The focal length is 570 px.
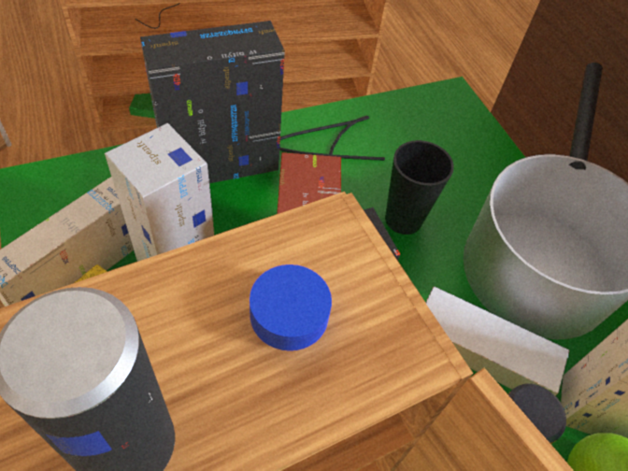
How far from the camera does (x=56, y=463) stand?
311mm

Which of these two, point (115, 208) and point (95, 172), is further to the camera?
point (95, 172)

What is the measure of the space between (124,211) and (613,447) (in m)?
0.541

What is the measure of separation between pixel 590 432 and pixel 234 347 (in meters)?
0.464

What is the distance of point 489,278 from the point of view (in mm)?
683

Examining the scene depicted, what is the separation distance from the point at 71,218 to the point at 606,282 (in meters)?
0.661

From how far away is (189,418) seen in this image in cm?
33.2

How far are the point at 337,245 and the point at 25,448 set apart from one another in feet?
0.755

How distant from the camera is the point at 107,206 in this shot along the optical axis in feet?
2.093

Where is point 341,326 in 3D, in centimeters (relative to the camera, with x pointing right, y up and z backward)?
(1.8, -6.0, -37.5)

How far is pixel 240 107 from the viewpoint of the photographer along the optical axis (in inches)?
27.51

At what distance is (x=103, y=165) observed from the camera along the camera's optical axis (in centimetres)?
79.4

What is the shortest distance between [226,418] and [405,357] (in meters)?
0.118

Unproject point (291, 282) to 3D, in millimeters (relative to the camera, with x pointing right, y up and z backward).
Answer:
(-15, -30, -367)

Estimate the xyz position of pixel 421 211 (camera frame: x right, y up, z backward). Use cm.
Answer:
(13.6, 3.0, -72.1)

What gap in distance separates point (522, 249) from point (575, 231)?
8.7 cm

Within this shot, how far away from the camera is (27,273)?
23.24 inches

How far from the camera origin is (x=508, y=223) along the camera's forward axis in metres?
0.790

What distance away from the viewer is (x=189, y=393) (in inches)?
13.40
